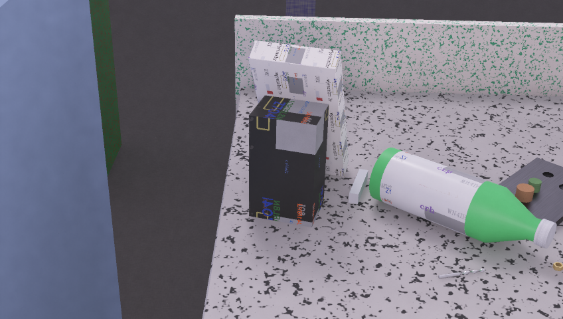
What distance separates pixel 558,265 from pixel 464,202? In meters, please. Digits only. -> 0.122
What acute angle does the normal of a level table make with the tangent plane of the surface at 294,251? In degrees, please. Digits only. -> 90
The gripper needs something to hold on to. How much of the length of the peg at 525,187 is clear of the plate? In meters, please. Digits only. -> 0.015
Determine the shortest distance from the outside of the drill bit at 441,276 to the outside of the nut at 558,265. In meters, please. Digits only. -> 0.078
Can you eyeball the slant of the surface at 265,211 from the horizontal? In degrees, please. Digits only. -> 90
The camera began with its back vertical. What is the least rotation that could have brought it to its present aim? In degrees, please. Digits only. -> 29
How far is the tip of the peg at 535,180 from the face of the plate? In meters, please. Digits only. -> 0.013
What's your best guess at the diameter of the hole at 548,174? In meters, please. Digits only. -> 0.014
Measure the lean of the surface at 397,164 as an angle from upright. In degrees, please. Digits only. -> 60
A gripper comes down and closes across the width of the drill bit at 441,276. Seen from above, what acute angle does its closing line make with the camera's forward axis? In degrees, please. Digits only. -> 15
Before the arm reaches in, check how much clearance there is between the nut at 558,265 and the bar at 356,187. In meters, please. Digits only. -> 0.238
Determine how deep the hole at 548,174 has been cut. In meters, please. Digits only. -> 0.004
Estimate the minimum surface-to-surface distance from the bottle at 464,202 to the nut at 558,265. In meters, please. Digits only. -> 0.018
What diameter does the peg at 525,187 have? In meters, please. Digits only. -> 0.021
